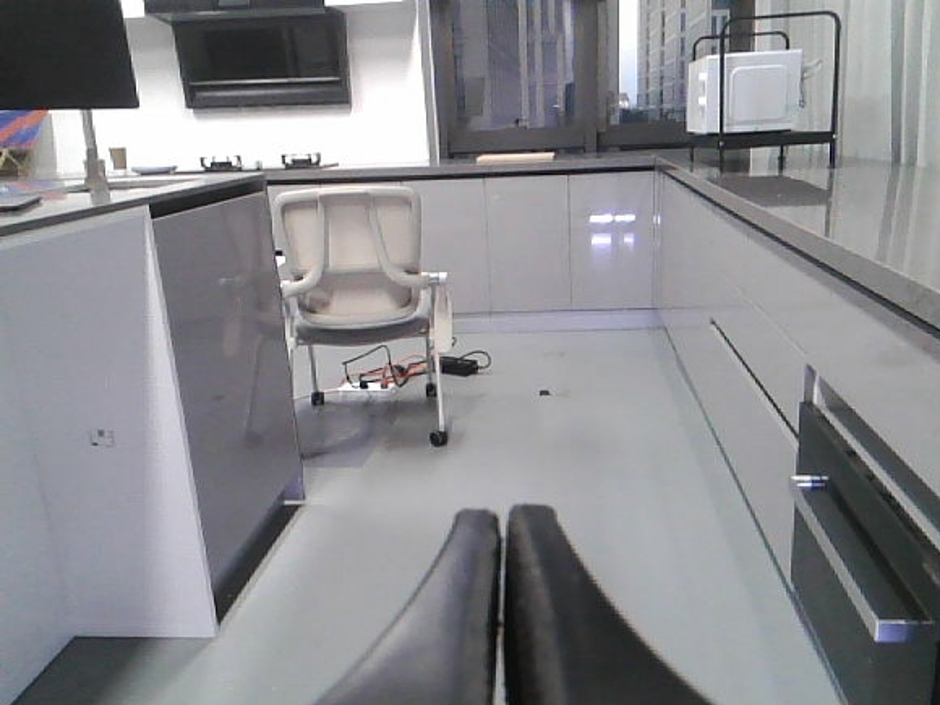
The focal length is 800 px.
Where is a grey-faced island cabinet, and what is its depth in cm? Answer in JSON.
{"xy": [229, 373], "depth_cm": 180.2}
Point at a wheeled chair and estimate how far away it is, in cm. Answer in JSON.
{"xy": [365, 276], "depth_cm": 249.9}
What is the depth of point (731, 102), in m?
2.533
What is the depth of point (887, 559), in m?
1.070
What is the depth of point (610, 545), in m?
1.966
